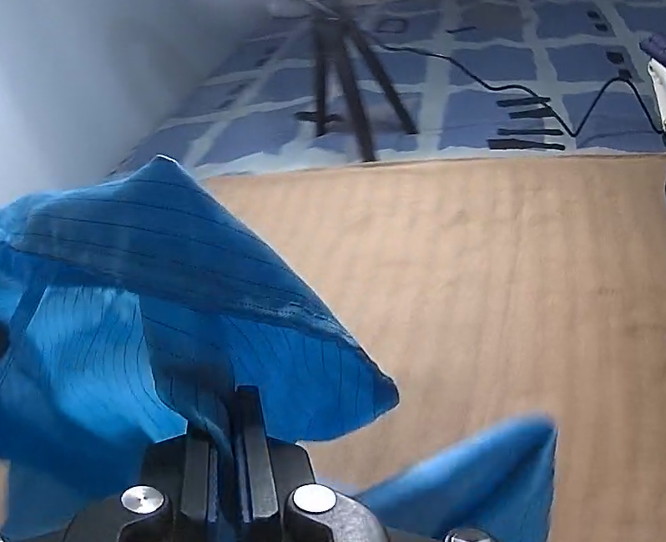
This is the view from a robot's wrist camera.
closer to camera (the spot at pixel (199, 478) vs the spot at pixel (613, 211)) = spot at pixel (199, 478)
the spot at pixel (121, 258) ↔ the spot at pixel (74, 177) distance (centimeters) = 71
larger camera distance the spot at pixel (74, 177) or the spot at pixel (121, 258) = spot at pixel (74, 177)
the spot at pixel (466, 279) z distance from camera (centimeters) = 34
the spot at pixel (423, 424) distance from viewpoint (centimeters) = 27
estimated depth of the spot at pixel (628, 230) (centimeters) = 33
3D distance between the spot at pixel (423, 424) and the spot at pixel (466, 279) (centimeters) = 11
